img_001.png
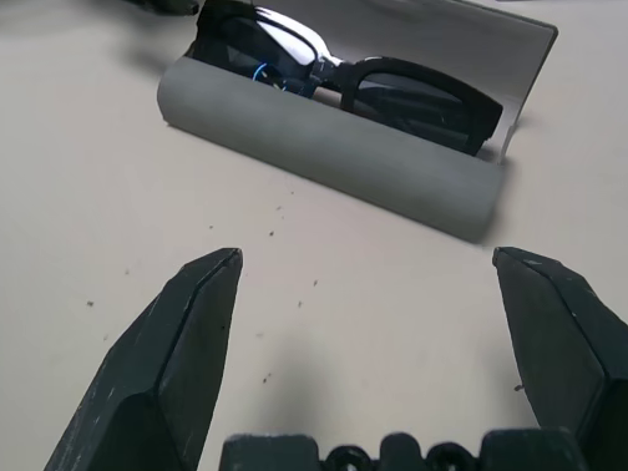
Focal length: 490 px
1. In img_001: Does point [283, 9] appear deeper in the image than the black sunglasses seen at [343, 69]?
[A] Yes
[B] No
A
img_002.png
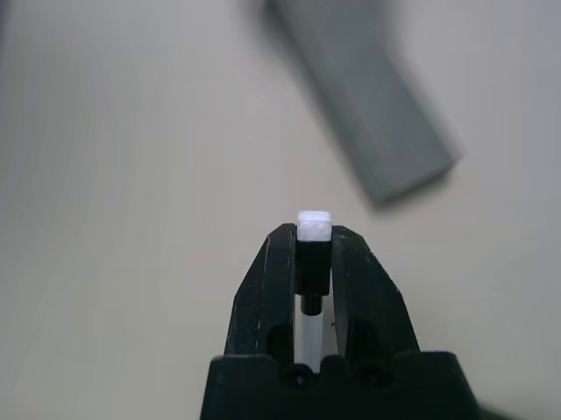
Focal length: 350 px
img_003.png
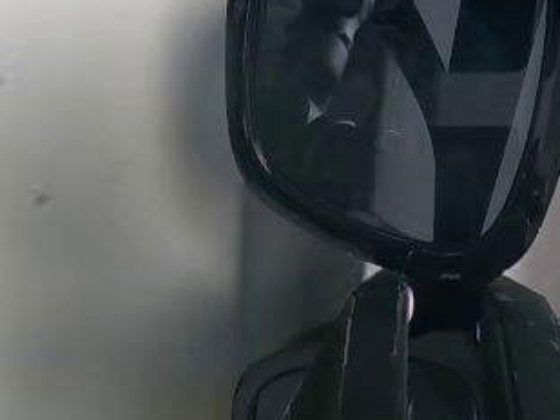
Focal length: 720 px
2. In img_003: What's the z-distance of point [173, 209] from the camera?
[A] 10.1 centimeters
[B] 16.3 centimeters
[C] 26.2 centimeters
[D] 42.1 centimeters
B
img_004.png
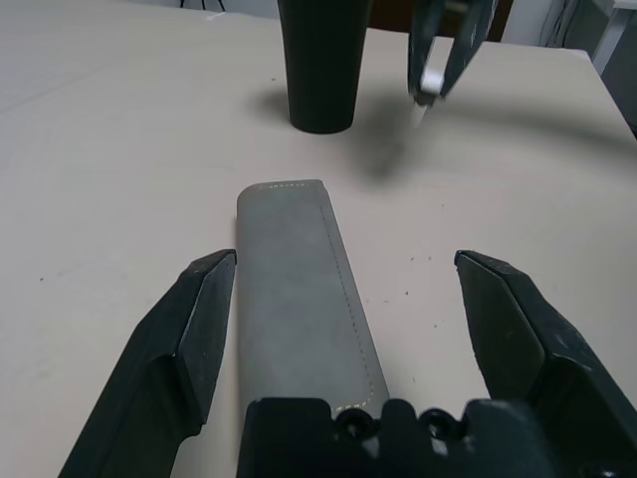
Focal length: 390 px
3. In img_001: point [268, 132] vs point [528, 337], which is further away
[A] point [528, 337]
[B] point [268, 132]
B
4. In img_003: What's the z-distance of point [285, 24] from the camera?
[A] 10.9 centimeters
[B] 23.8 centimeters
A
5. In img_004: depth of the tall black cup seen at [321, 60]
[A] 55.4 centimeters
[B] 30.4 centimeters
B
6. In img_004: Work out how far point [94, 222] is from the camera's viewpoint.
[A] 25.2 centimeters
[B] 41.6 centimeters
A
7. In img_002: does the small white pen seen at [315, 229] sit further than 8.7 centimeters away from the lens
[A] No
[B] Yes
B
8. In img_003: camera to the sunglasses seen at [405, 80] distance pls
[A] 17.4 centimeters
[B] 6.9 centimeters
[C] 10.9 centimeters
C
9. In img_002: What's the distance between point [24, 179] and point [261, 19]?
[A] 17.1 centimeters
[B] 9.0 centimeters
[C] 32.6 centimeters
A
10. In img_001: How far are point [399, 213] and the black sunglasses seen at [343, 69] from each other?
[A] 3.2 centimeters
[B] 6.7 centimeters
B
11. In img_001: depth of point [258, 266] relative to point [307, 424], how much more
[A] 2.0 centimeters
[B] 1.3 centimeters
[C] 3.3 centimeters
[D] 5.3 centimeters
C
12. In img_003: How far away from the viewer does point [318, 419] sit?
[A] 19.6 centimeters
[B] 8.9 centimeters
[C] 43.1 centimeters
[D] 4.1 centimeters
B
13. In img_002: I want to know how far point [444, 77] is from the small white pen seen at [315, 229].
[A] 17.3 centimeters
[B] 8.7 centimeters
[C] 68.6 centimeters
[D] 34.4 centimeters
A
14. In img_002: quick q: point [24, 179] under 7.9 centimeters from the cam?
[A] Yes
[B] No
B
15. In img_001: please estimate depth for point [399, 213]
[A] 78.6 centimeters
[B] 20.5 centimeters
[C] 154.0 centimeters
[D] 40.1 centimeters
B
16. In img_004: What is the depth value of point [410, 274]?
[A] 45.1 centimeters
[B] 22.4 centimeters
B
